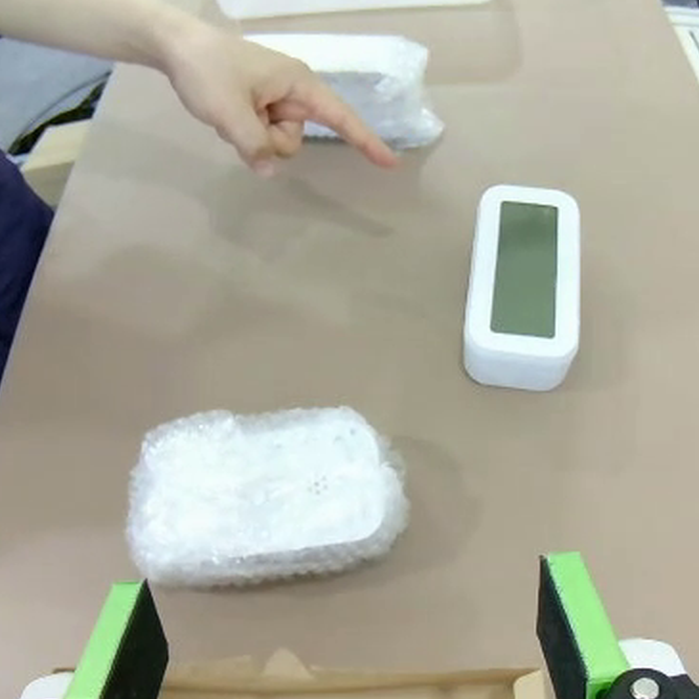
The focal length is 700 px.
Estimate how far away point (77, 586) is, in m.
0.42
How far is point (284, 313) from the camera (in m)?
0.50
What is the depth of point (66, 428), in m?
0.48
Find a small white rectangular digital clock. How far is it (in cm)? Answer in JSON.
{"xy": [523, 313], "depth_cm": 41.9}
